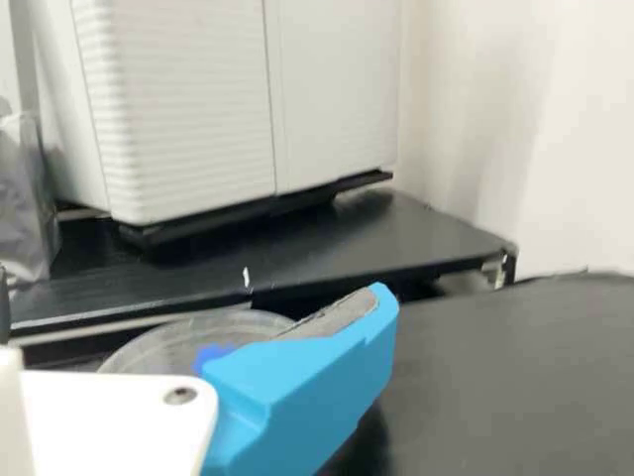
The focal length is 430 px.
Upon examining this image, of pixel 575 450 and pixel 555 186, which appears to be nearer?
pixel 575 450

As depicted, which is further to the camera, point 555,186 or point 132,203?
point 555,186

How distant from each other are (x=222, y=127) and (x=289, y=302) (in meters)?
0.145

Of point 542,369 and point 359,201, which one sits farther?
point 359,201

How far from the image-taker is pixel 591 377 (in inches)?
6.98

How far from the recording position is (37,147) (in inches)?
13.97

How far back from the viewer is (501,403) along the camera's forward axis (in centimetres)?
16.7

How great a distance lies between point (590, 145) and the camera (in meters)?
0.324

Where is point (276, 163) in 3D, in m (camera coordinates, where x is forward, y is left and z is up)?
(0.375, 0.038, 0.065)

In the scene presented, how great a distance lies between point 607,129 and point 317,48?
0.235m

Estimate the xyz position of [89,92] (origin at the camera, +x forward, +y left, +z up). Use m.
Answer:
(0.298, 0.158, 0.099)

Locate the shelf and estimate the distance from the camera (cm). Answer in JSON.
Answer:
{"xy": [298, 243], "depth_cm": 36.3}

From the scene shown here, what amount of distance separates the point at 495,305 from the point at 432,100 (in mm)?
326

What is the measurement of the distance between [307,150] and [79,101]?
7.15 inches

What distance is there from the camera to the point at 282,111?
1.208 feet

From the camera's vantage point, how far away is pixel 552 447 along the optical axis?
146 millimetres

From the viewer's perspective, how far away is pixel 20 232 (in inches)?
12.18

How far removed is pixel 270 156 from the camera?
37.0 cm
